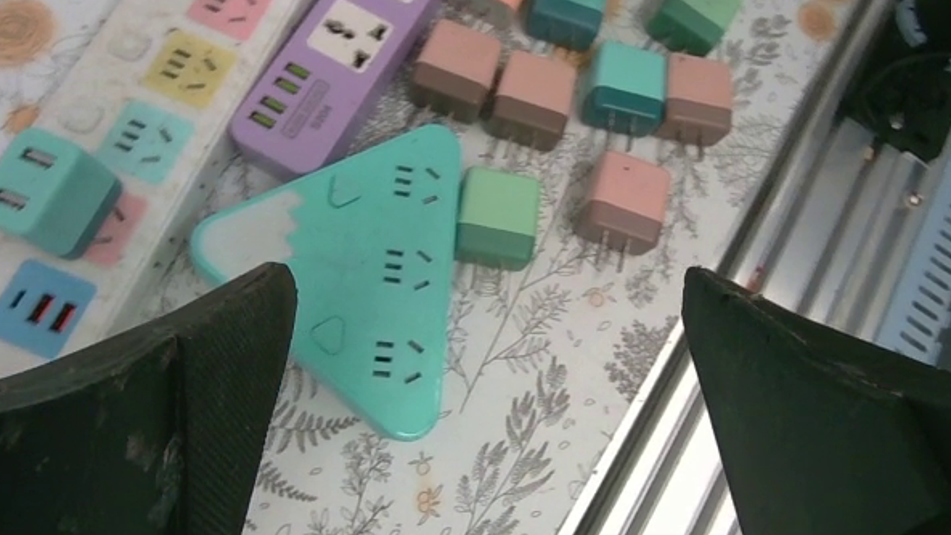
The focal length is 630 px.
Going from the bottom of the image toward the top, which do you get to later: the plug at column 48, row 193 or the white power strip?
The white power strip.

If the robot shifts sideways to the camera's left, does it go away from or toward the blue outlet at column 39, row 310?
Toward.

If arms enter from the left and right edges of the photo and the nearer arm always does the grasp, should the right arm take the blue outlet?
No.

